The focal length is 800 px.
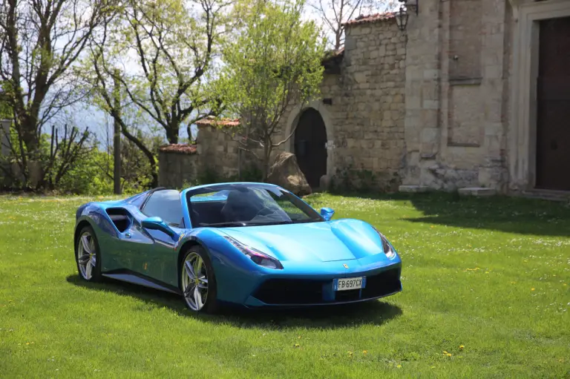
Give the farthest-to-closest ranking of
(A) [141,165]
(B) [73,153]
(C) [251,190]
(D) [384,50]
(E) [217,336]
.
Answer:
(A) [141,165] → (B) [73,153] → (D) [384,50] → (C) [251,190] → (E) [217,336]

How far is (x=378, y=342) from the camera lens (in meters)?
6.05

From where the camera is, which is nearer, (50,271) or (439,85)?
(50,271)

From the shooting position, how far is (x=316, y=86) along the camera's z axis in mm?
24047

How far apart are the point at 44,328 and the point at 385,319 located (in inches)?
113

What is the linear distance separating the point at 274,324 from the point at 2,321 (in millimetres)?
2341

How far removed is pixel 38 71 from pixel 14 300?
25.3 m

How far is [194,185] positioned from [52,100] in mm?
7983

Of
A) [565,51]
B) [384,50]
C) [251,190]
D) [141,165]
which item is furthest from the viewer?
[141,165]

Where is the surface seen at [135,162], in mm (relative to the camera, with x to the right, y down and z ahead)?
(-8170, -1460, 43844)

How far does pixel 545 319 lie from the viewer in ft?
22.5

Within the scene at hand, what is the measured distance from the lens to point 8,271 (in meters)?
9.92

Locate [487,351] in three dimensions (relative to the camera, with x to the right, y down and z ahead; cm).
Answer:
(145, 117, 575)

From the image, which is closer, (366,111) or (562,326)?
(562,326)

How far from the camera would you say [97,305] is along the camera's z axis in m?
7.55

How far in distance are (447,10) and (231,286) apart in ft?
53.0

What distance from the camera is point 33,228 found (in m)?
15.3

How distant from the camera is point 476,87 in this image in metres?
20.8

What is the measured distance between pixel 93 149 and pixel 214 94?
33.0 feet

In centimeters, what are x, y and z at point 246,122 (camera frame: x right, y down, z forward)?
(-129, -221, 2650)

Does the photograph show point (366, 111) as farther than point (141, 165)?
No

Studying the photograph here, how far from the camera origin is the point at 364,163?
24.7 m

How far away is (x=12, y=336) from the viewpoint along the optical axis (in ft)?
20.5
